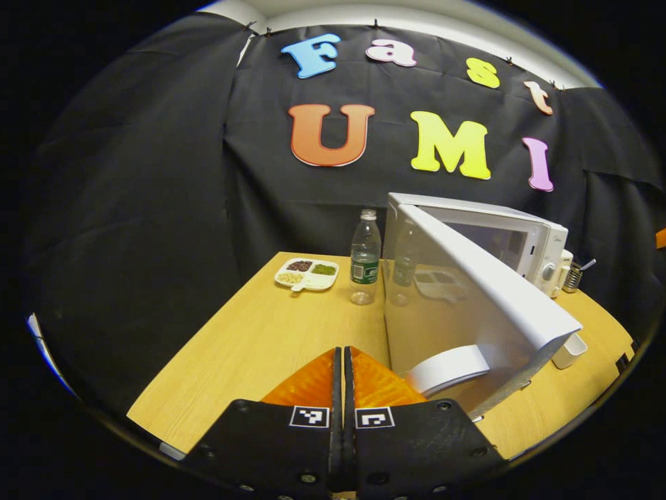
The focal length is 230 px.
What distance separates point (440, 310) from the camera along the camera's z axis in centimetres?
15.2

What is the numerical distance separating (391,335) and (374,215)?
250 mm

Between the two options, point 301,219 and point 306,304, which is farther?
point 301,219

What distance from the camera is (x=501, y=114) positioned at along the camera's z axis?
1.881 ft

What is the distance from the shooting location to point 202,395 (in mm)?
193

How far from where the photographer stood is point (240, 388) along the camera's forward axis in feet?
0.728

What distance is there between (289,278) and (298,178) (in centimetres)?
40.8

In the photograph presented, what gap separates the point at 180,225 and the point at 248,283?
34.3 centimetres

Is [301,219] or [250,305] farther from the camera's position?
[301,219]

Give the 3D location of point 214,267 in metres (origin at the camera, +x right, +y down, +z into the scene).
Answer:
(-0.432, 0.070, 0.720)

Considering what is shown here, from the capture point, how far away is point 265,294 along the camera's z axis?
0.474 m

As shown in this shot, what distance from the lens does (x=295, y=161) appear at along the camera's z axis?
70.7 cm

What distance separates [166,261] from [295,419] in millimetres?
719

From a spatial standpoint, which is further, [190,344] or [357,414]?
[190,344]

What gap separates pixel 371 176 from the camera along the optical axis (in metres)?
0.719

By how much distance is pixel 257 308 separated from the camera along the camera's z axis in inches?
16.35

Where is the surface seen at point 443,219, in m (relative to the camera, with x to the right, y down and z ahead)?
(0.186, -0.059, 0.338)

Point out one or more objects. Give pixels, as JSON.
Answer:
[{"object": "water bottle", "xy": [363, 258]}]
